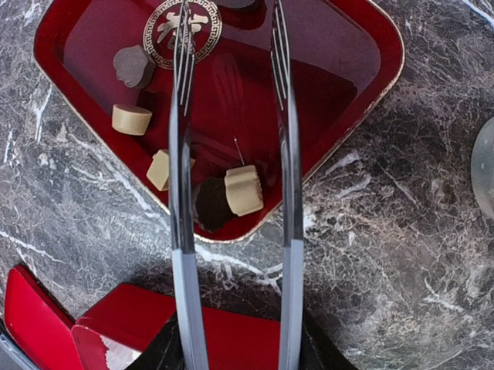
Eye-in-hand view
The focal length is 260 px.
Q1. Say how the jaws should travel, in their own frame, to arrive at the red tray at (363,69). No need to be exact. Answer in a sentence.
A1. The arm brings its fingertips to the red tray at (363,69) by translating the gripper 3 inches right, 4 inches up and 3 inches forward.

